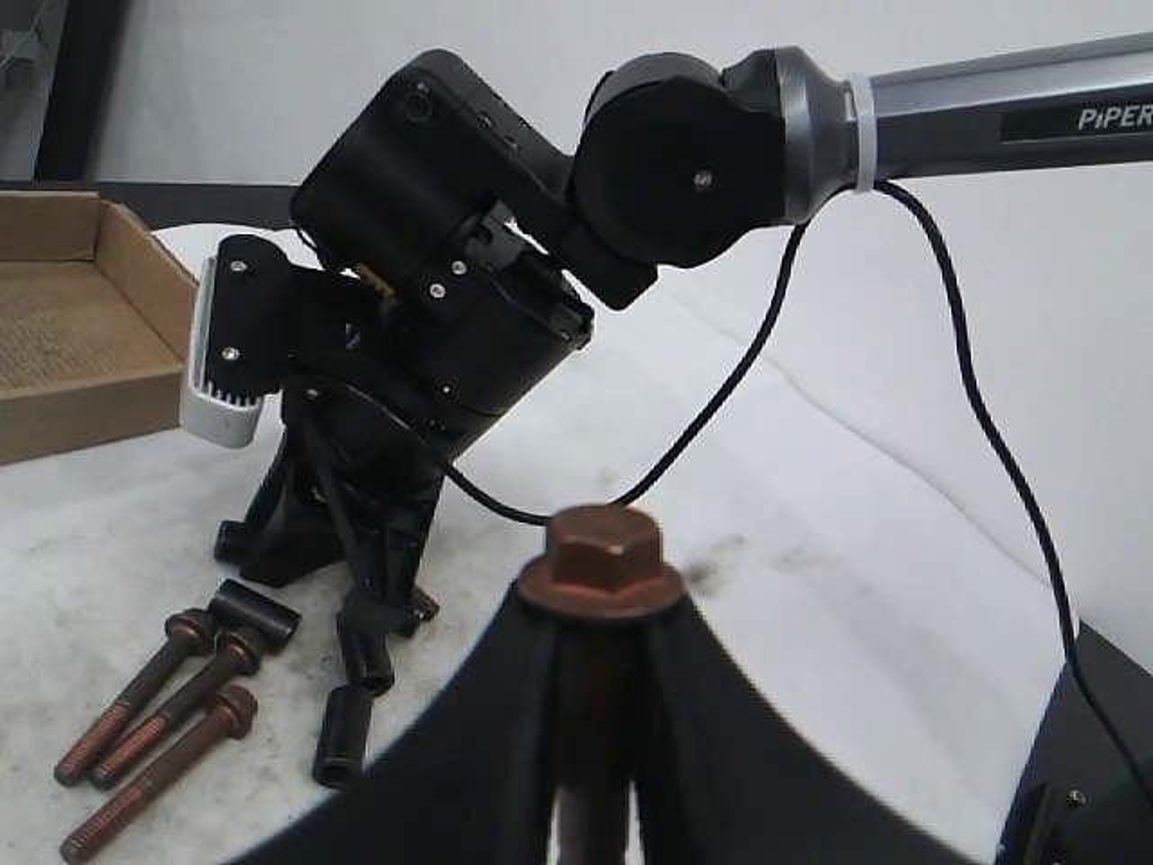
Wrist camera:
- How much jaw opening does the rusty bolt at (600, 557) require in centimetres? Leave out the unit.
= 1.7
